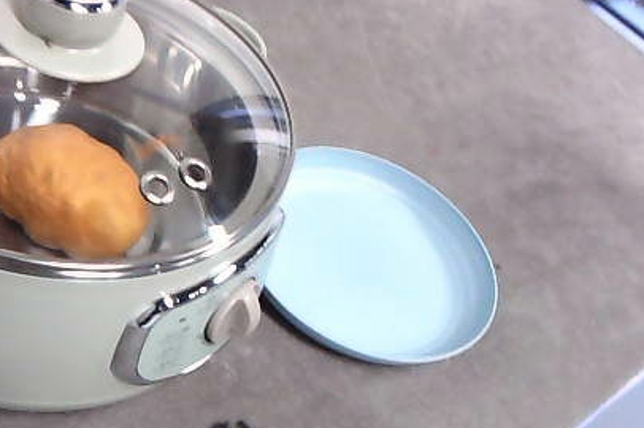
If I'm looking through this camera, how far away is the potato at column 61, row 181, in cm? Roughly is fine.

about 37 cm

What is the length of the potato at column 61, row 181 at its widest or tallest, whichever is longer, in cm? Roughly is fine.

about 9 cm

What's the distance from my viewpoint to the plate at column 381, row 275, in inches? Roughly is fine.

about 21 in

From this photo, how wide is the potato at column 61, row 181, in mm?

about 64 mm

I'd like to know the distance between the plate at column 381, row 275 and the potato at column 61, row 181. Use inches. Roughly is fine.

about 10 in

